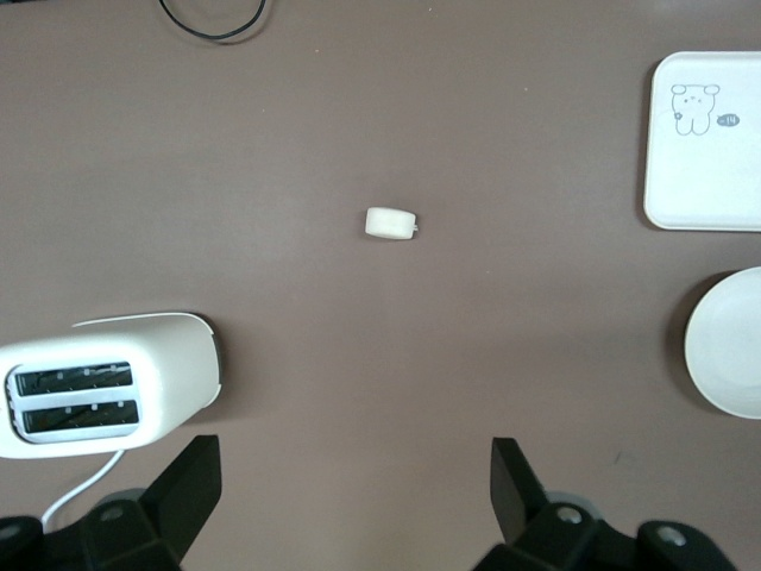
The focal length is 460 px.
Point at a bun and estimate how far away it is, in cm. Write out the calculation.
Pixel: (391, 221)
Edge pixels: (366, 220), (417, 227)
Apparent size = √((417 − 366)² + (227 − 220)²) = 51 px
True size ≈ 6.7 cm
Depth = focal length × true size ÷ apparent size = 460 × 6.7 ÷ 51 = 60.4 cm
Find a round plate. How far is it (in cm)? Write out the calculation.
Pixel: (731, 345)
Edge pixels: (722, 280), (722, 411)
Apparent size = 411 − 280 = 131 px
True size ≈ 17.2 cm
Depth = focal length × true size ÷ apparent size = 460 × 17.2 ÷ 131 = 60.4 cm
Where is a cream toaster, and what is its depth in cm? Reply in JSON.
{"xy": [108, 381], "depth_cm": 51.5}
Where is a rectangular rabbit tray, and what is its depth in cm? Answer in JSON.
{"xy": [708, 143], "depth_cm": 58.9}
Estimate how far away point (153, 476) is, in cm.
65.4
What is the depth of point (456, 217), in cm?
61.1
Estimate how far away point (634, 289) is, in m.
0.612
